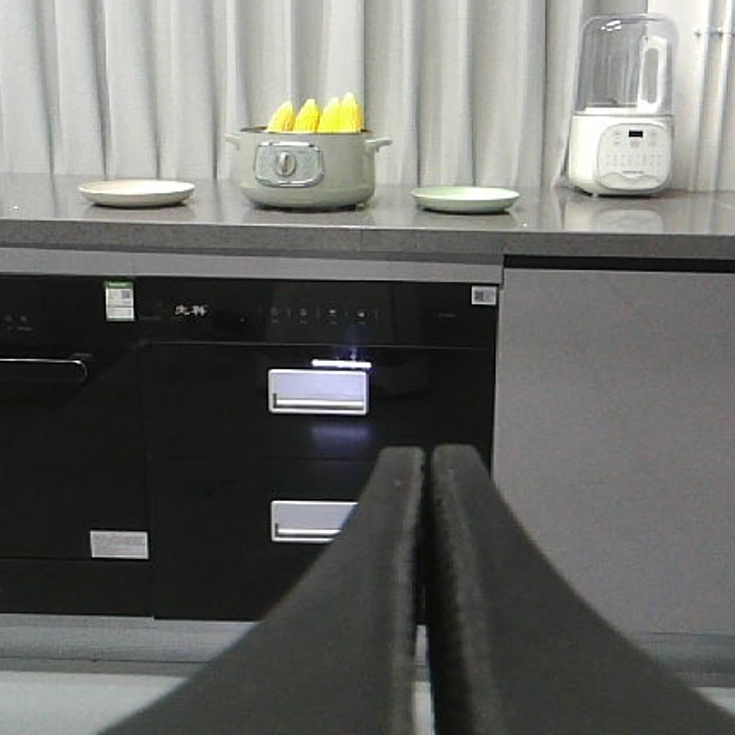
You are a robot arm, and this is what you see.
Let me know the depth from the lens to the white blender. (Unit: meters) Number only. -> 1.7
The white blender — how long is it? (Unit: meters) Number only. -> 0.4
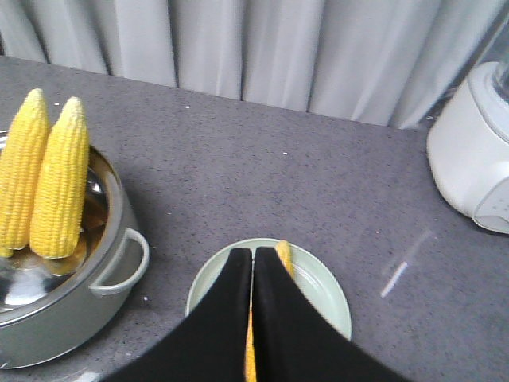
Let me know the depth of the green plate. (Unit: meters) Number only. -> 0.5
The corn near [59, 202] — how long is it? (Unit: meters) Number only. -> 0.2
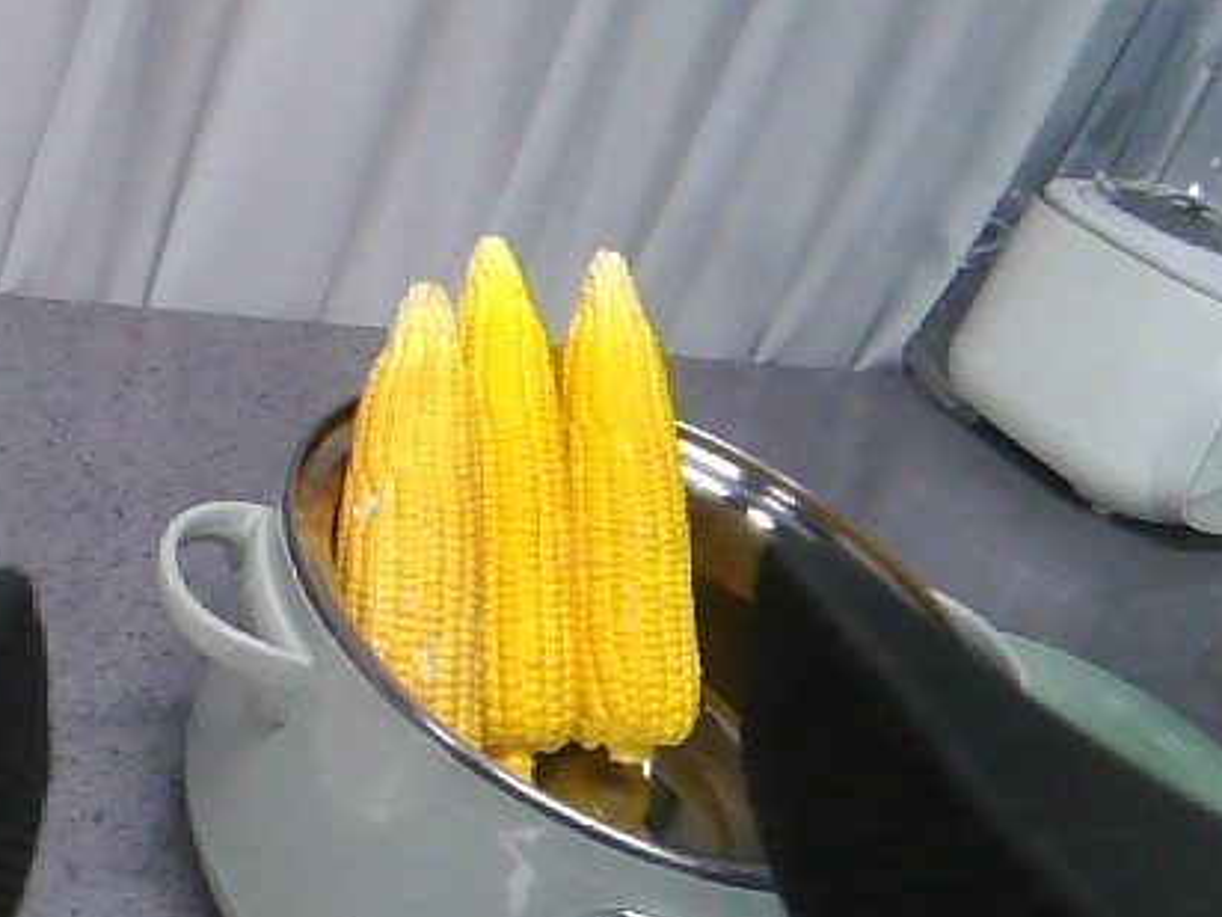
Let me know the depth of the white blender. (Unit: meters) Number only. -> 1.0
